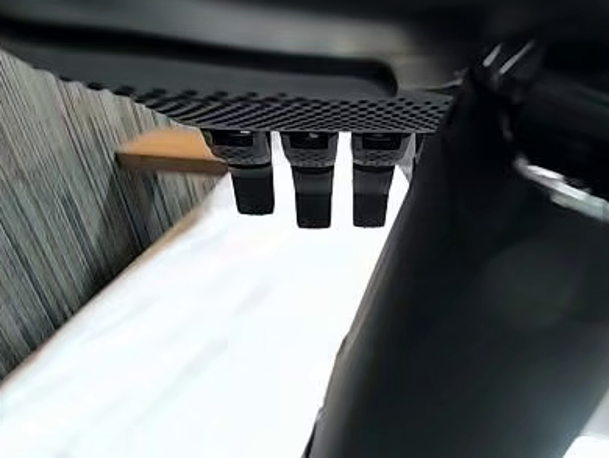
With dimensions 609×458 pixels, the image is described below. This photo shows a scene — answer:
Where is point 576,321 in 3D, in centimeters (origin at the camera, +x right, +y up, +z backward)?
(3.1, -1.1, -5.2)

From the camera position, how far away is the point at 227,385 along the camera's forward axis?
0.403 meters

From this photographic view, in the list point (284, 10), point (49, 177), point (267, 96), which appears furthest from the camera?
point (49, 177)

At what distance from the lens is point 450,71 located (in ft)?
0.197

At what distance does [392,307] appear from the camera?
61 mm

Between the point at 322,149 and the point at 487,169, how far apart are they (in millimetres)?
95

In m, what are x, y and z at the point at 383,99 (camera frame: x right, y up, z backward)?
(0.013, 0.021, -0.075)

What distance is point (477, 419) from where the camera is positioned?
0.196 ft

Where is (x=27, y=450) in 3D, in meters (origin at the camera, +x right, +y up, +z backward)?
(-0.193, -0.156, -0.356)

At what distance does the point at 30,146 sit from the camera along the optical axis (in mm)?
845

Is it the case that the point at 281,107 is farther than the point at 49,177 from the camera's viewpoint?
No

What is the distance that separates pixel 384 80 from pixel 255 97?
0.022 metres

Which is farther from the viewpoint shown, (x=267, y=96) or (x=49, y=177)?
(x=49, y=177)

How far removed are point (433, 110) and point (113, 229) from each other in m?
1.037

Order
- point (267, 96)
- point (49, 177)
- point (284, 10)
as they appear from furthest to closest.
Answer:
point (49, 177) → point (267, 96) → point (284, 10)

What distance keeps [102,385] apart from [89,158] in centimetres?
67.0

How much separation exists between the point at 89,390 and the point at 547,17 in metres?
0.421

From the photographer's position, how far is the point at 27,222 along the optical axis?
2.817ft

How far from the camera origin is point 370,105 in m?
0.080

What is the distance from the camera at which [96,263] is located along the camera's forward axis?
1002 millimetres

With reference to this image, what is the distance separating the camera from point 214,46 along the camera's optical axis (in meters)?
0.058

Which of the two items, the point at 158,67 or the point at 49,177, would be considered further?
the point at 49,177

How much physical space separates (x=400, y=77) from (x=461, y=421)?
4.6 centimetres
